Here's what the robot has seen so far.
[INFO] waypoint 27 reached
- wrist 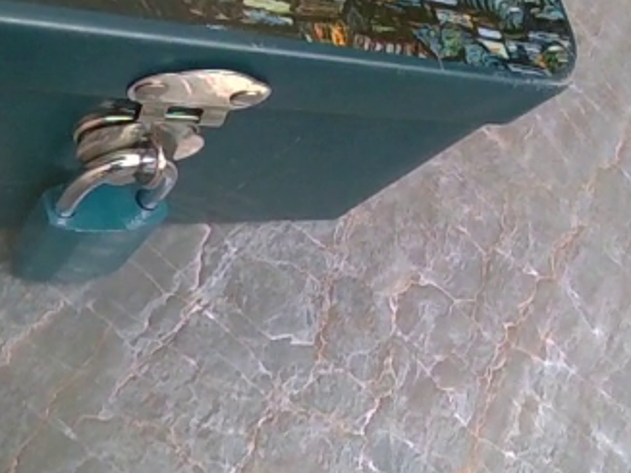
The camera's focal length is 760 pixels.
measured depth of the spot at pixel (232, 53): 10.4 cm
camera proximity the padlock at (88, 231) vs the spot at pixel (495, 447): the padlock at (88, 231)
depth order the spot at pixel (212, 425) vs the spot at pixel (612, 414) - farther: the spot at pixel (612, 414)
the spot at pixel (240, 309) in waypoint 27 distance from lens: 17.9 cm
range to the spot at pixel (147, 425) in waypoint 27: 15.5 cm
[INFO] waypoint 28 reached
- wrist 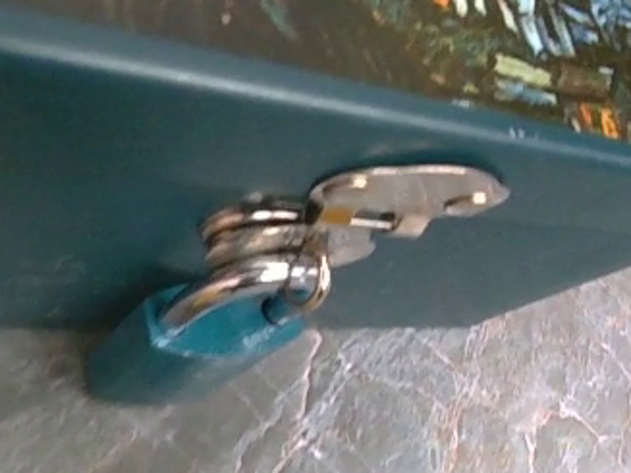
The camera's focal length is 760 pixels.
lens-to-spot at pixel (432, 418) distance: 15.4 cm
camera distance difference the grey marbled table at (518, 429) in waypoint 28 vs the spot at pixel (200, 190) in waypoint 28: 9.7 cm
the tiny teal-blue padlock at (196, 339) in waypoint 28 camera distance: 9.5 cm
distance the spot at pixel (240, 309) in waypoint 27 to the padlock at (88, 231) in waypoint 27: 5.4 cm
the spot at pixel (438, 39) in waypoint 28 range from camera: 6.8 cm
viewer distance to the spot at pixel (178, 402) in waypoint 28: 12.0 cm
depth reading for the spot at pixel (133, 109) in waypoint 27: 11.3 cm
